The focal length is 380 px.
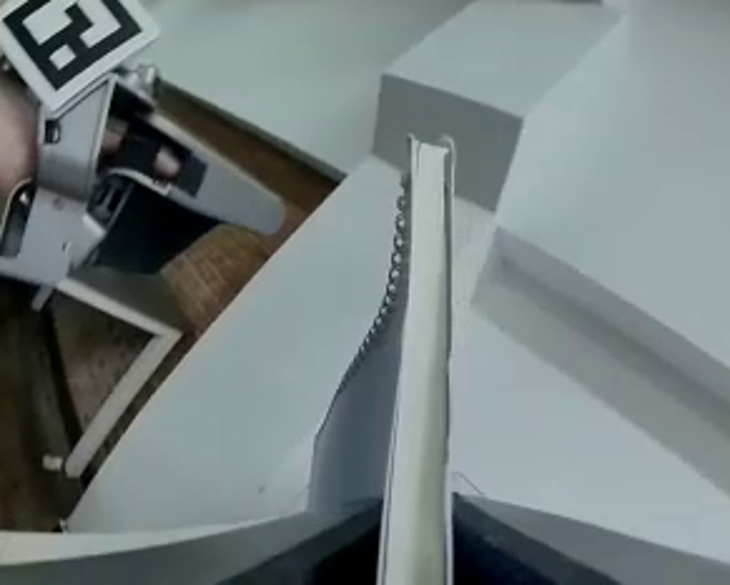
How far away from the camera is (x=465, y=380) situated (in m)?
0.826

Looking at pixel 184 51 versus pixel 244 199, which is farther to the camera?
pixel 184 51

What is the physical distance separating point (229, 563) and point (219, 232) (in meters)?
1.491

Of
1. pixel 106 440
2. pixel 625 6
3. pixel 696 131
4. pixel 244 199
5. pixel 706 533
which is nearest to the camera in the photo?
pixel 244 199

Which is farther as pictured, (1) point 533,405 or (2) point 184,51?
(2) point 184,51

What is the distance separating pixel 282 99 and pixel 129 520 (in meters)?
1.485

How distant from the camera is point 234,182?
0.211m

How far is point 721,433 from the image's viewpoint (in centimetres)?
55.0

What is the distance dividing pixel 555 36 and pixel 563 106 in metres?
0.208

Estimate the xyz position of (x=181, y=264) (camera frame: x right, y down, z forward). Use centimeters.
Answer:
(-71.2, -11.0, 143.2)

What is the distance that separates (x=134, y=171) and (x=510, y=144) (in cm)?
68.5

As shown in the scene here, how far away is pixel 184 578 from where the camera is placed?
2.24 inches

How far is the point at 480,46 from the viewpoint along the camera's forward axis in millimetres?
806

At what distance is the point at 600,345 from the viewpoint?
0.736 meters

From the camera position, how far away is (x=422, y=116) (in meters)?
0.834

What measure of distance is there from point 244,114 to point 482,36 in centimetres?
102.8

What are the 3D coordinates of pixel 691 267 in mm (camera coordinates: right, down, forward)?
(637, -57, 583)

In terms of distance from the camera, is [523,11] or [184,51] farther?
[184,51]

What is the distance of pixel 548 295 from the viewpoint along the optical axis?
834 millimetres

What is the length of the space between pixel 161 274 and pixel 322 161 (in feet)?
2.535

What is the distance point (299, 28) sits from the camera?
5.637 feet

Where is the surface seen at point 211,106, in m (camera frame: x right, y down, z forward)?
(-0.755, -0.894, 1.720)

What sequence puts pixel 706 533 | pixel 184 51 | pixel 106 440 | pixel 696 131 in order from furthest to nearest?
pixel 184 51 → pixel 106 440 → pixel 696 131 → pixel 706 533
